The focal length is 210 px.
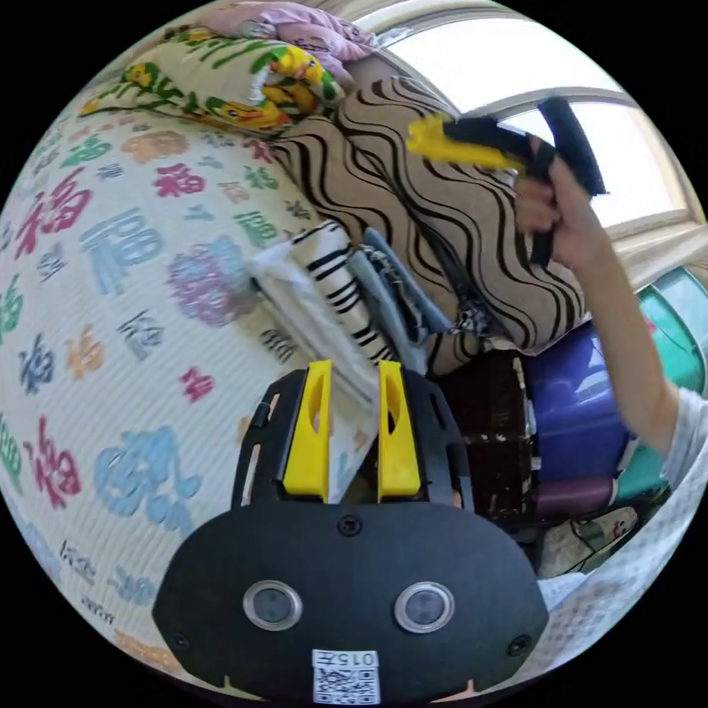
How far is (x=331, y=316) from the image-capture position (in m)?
0.354

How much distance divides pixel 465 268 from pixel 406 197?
265 mm

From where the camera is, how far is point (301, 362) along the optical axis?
0.402 meters

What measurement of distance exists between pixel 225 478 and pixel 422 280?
0.649 metres

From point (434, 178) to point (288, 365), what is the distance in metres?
0.589

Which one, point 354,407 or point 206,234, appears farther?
point 354,407

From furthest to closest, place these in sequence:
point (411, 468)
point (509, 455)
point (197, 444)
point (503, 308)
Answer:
point (503, 308) → point (509, 455) → point (197, 444) → point (411, 468)

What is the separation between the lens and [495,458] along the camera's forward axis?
17.29 inches

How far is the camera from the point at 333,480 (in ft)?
1.267

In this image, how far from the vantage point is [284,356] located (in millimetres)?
378

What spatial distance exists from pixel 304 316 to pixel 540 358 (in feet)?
2.415

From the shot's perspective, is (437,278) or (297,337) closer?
(297,337)

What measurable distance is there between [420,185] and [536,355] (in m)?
0.649

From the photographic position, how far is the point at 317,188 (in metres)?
0.513

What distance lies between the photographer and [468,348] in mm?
664

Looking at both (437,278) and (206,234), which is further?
(437,278)

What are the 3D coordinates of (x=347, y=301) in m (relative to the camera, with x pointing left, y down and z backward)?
(0.011, -0.087, -0.353)

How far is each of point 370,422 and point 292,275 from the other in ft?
1.218

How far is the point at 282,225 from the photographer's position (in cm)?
45.1

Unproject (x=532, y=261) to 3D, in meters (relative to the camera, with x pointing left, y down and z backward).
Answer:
(-0.483, -0.253, -0.426)

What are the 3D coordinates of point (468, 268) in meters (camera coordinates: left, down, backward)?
(-0.329, -0.245, -0.537)

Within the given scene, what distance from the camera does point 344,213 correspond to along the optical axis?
54.1 cm

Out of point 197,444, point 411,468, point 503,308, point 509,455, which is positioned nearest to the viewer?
point 411,468
